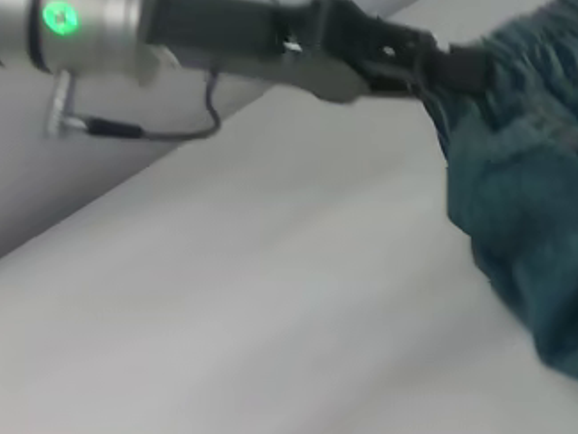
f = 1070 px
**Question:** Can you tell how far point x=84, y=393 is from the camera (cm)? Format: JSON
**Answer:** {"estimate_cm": 58.3}

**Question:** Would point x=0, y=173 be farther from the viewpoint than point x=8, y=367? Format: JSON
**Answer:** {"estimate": true}

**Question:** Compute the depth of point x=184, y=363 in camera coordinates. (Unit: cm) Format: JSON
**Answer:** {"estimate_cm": 56.0}

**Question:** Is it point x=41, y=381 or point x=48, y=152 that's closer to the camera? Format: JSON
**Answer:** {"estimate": "point x=41, y=381"}

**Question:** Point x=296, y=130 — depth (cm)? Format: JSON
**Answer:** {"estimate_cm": 74.6}

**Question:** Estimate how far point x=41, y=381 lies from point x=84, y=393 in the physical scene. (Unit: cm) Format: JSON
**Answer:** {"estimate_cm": 4.6}

